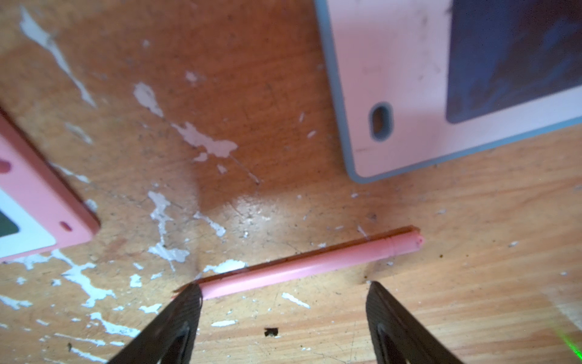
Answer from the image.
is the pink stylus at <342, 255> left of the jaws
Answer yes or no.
No
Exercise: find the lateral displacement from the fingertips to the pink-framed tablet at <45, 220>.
3.6 inches to the left
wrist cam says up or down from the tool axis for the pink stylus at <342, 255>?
Up
